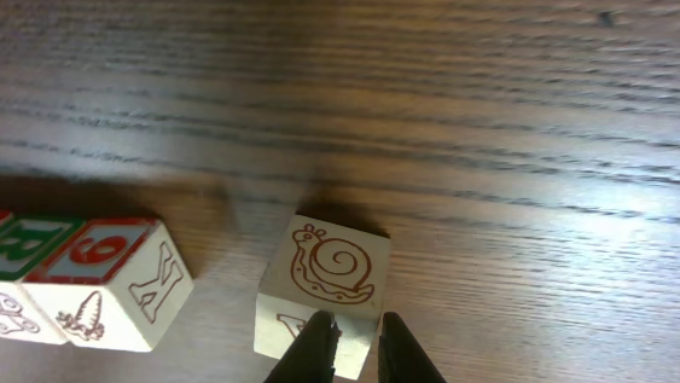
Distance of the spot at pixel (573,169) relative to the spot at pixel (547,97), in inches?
0.8 inches

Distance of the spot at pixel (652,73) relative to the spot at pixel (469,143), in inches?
1.5 inches

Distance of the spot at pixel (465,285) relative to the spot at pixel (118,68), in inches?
4.6 inches

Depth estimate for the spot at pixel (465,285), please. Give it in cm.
12.1 centimeters

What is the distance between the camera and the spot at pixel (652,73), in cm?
7.7 centimeters

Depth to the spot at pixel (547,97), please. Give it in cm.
8.5 centimeters

